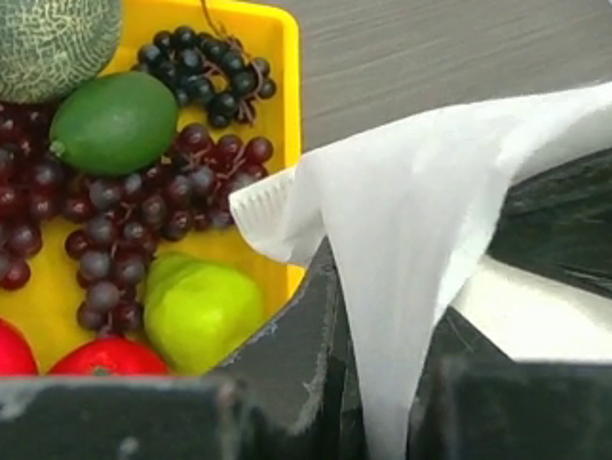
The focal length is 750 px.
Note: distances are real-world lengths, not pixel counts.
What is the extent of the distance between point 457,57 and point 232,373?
0.656 meters

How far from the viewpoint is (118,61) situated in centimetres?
59.2

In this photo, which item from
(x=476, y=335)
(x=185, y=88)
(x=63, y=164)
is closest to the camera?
(x=476, y=335)

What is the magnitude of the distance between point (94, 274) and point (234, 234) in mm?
107

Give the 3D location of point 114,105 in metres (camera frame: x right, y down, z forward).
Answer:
(-0.117, -0.078, 0.471)

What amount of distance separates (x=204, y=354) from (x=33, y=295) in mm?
124

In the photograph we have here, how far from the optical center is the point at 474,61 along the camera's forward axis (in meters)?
0.702

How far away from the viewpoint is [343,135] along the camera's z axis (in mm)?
622

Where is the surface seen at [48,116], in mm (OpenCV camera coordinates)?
(-171, -76, 512)

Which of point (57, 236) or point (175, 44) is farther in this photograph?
point (175, 44)

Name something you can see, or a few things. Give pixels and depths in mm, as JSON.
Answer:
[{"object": "paper", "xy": [445, 183], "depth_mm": 116}]

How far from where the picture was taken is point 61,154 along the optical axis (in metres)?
0.468

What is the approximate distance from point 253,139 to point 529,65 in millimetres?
327

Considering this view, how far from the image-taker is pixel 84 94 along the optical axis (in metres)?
0.473

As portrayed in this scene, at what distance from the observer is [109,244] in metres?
0.489

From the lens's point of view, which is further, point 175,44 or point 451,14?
point 451,14

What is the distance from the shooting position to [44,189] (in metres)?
0.484

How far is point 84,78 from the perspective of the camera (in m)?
0.482
